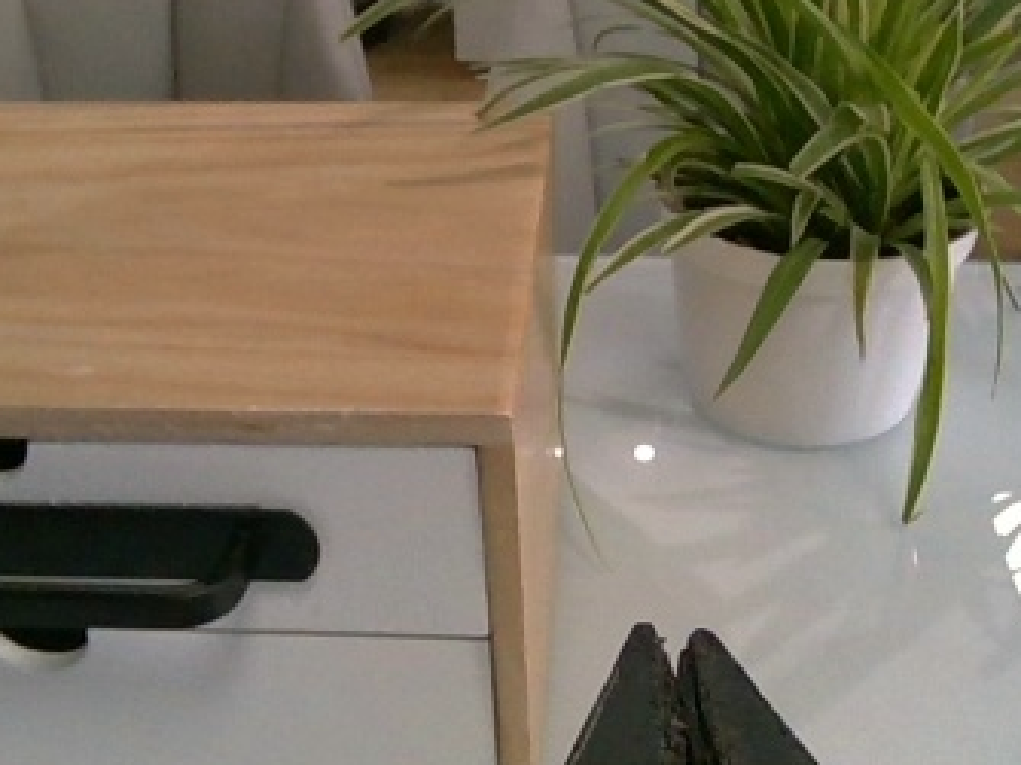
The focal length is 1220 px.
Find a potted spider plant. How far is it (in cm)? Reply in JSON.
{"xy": [827, 77], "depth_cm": 59.9}
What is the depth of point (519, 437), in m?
0.386
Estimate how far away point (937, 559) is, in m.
0.632
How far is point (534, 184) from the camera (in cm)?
50.9
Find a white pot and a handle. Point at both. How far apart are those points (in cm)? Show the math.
White pot: at (806, 391), depth ~ 67.3 cm
Handle: at (47, 574), depth ~ 37.6 cm
Difference across the image ~ 29.8 cm
Depth difference = 67.3 - 37.6 = 29.7 cm
Distance = sqrt(difference across the image**2 + depth difference**2) = sqrt(29.8**2 + 29.7**2) = 42.1 cm
